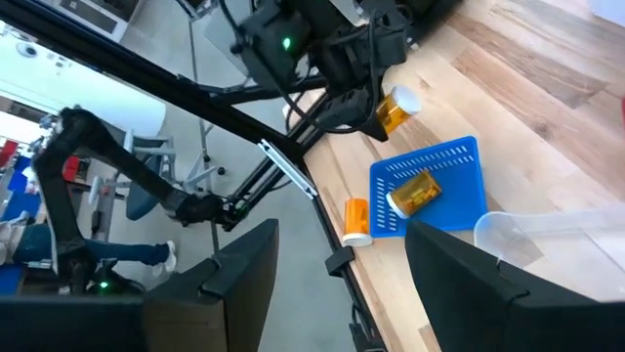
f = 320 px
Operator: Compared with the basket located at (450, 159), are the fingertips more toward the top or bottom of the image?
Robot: The fingertips are closer to the bottom edge than the basket located at (450, 159).
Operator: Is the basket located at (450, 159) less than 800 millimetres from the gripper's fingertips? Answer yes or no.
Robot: Yes.
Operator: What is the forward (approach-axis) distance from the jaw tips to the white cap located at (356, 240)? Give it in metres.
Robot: Along where the gripper points, the separation between its tips and the white cap located at (356, 240) is 0.322 metres.
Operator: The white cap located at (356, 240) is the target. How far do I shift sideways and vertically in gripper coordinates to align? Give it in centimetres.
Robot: The alignment correction needed for the white cap located at (356, 240) in gripper coordinates is 5.5 centimetres to the right and 20.2 centimetres down.
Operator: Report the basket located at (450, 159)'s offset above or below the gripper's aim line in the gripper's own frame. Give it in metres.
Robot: The TCP, moving up or down in the end effector's frame to center on the basket located at (450, 159), needs to go 0.073 metres down.
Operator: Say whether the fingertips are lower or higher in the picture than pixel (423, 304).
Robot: In the picture, the fingertips appear higher than pixel (423, 304).
